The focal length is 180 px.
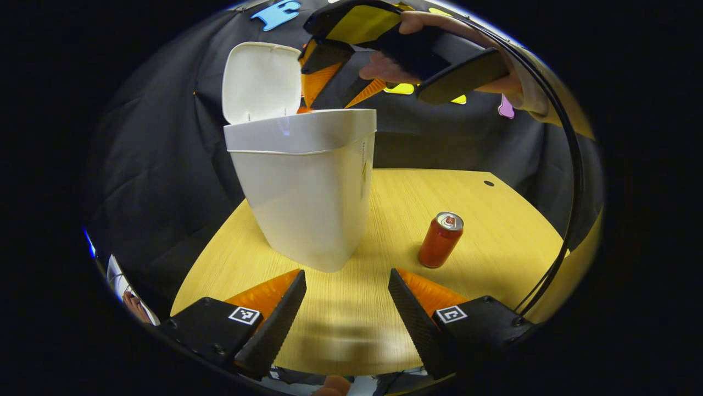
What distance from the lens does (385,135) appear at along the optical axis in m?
0.55

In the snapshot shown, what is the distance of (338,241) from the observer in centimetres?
24.5

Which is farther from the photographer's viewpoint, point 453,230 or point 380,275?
point 380,275

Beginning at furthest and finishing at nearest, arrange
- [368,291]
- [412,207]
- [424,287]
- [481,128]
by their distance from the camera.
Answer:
[481,128] → [412,207] → [368,291] → [424,287]

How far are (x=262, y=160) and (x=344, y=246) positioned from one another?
0.18 m

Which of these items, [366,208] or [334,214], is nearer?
[334,214]

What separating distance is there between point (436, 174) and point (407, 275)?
0.62 metres

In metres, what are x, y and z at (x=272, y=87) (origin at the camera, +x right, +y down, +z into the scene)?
(-0.139, -0.231, 0.225)

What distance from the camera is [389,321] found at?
19.9cm

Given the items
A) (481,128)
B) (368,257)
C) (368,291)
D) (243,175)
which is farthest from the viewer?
(481,128)

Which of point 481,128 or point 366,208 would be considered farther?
point 481,128

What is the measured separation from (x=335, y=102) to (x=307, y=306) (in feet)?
1.96

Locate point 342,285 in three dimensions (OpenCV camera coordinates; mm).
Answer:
(-13, 157, 263)

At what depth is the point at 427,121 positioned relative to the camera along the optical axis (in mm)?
514

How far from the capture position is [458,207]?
451 mm

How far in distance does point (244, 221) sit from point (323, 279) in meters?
0.27

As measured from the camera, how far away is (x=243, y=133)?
165mm

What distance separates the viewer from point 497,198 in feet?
1.59

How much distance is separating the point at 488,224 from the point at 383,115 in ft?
1.63

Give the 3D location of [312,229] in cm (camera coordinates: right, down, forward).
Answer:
(-5.0, 4.0, 22.3)

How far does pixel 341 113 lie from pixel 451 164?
0.68 meters

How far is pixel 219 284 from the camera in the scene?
227 millimetres

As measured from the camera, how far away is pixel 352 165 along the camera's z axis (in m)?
0.21
